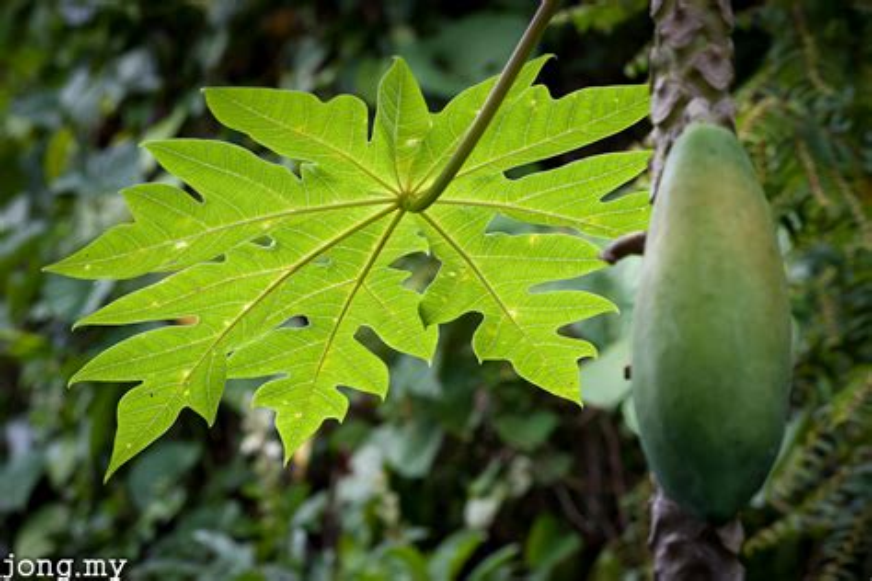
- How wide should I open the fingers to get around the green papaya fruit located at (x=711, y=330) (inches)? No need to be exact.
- The green papaya fruit located at (x=711, y=330) is approximately 3 inches in width.
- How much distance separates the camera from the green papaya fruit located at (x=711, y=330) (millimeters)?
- Seen from the camera, the green papaya fruit located at (x=711, y=330) lies at a depth of 899 millimeters.
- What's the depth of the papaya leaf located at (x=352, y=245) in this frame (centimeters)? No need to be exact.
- In this image, the depth of the papaya leaf located at (x=352, y=245) is roughly 125 centimeters.
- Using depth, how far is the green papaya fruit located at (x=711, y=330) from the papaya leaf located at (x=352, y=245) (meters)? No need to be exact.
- The distance of the green papaya fruit located at (x=711, y=330) from the papaya leaf located at (x=352, y=245) is about 0.42 meters.
